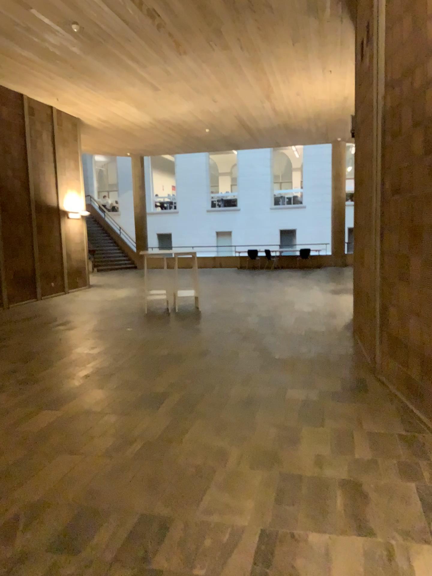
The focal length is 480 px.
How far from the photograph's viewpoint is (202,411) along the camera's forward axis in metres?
4.15

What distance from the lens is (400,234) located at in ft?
13.8

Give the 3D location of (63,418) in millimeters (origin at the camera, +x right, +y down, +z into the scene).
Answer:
(-1303, 1120, 4078)

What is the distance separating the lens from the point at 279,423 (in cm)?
389

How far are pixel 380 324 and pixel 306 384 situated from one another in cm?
95

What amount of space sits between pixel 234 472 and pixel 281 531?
64 centimetres

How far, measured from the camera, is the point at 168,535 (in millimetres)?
2494

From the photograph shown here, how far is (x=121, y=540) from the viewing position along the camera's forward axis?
246 centimetres

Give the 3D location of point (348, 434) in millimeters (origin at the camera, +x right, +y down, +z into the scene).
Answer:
(997, 1119, 3641)

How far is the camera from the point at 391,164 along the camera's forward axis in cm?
424

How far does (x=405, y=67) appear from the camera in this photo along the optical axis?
153 inches

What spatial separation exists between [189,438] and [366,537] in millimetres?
1542

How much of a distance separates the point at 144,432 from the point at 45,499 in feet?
3.31

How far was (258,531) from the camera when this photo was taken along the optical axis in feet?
8.25

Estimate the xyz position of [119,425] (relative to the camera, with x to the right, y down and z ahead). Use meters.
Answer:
(-0.79, 1.13, 3.91)

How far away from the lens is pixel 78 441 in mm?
3652

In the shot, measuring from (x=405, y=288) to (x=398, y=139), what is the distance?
1266 mm
